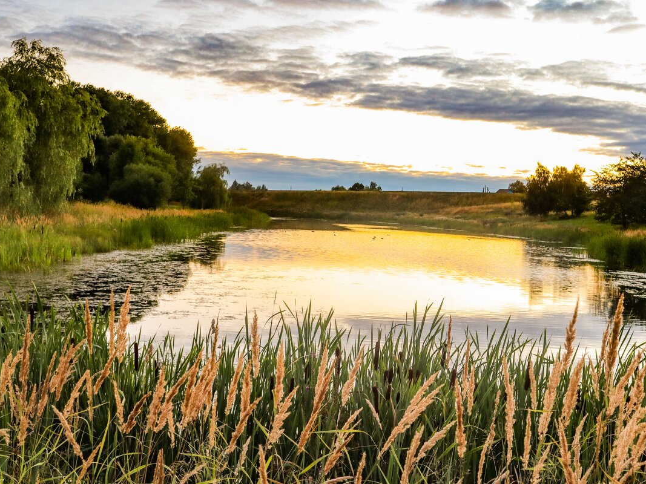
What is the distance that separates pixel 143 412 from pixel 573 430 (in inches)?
99.3

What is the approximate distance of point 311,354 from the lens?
139 inches

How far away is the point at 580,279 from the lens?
1498 cm

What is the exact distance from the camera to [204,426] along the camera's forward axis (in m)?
3.10

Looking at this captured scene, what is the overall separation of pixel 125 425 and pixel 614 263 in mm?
20756

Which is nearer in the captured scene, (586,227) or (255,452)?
(255,452)

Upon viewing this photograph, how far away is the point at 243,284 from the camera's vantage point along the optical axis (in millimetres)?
12123

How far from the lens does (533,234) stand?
35983 mm

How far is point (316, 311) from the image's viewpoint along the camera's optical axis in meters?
9.53

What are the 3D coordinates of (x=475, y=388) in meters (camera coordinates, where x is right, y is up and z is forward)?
(0.89, -0.86, 3.35)

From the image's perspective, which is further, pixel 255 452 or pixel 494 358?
pixel 494 358

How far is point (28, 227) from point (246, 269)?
5973 mm

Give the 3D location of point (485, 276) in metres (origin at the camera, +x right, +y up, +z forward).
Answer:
(4.38, -0.92, 15.41)

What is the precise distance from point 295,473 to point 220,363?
0.95 meters

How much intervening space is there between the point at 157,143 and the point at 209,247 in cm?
3948

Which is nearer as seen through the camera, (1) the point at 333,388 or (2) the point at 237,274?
(1) the point at 333,388

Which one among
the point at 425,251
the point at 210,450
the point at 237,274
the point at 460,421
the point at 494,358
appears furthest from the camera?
the point at 425,251

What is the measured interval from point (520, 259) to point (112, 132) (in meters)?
38.4

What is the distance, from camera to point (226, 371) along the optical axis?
3.50 meters

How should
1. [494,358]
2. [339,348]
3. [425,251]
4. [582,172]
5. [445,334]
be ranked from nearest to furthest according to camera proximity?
[339,348], [494,358], [445,334], [425,251], [582,172]

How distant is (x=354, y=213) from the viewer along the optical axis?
72361 mm

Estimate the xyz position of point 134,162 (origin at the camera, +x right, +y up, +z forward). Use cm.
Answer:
(-1317, 555, 4008)

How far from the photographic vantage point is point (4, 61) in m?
22.0
